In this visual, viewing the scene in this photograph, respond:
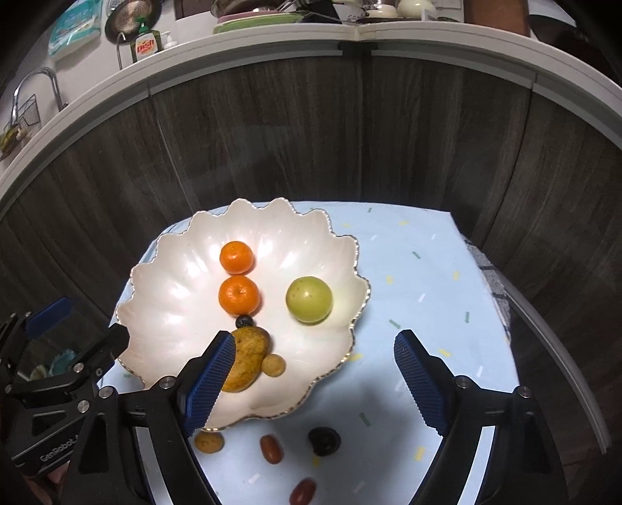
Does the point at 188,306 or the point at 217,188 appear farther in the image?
the point at 217,188

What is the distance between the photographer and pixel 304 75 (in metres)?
0.37

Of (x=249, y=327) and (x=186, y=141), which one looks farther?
(x=186, y=141)

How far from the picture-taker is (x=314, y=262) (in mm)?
292

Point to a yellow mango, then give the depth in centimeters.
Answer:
(249,361), 20.4 centimeters

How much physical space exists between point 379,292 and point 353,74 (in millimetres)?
481

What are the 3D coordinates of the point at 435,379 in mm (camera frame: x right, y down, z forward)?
(44, 41, 73)

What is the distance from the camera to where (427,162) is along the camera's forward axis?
0.39 meters

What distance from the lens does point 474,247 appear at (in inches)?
12.64

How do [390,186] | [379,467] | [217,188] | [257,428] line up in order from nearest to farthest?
[379,467], [257,428], [217,188], [390,186]

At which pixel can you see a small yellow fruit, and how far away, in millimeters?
(273, 365), 212 millimeters

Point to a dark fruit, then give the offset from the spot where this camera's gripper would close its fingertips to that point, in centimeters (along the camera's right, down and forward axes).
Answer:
(324, 441), offset (0.7, 11.1, 3.5)

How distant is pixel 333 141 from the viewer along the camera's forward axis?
514 mm

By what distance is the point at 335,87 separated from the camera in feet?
1.37

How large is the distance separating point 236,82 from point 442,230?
0.45m

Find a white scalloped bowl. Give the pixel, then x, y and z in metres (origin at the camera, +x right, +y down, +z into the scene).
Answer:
(156,264), at (-0.213, -0.004, 0.271)

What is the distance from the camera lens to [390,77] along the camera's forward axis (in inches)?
13.81

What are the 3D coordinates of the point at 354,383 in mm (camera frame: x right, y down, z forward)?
(40, 115, 216)

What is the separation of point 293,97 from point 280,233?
314 millimetres

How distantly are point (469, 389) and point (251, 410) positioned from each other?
0.541ft

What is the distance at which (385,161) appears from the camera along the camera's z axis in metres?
0.50
